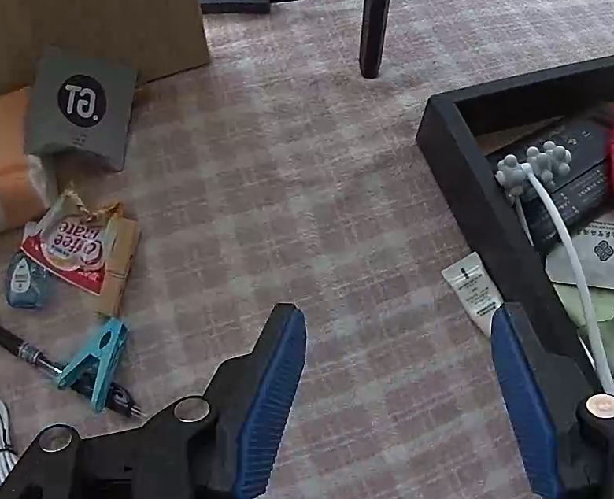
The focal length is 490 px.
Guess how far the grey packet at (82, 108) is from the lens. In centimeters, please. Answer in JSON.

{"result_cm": 27.5}

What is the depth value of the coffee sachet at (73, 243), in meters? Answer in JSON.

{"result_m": 0.267}

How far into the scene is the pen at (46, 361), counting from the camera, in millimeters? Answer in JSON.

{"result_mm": 242}

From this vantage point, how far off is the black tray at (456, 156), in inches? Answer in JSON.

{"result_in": 9.8}

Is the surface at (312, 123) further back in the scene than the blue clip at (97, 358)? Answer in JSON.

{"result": true}

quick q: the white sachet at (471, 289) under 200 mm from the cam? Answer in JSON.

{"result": false}

